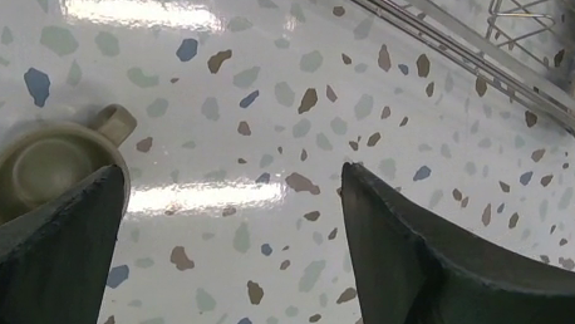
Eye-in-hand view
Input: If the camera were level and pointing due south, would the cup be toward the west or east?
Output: east
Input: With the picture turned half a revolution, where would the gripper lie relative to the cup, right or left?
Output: left
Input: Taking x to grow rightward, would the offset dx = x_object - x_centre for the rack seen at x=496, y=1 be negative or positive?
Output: positive
